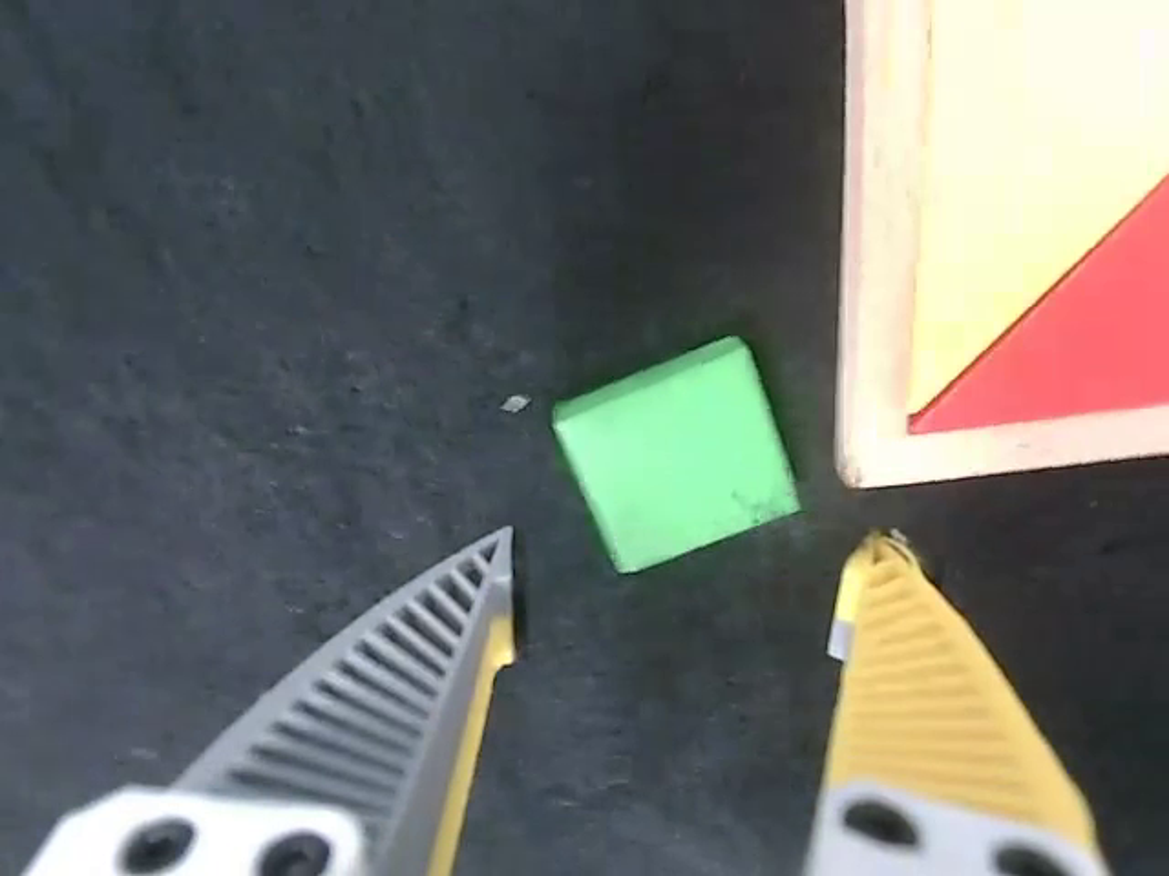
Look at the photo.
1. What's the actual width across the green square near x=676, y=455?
approx. 1.4 in
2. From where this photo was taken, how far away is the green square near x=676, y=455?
approx. 5.8 in
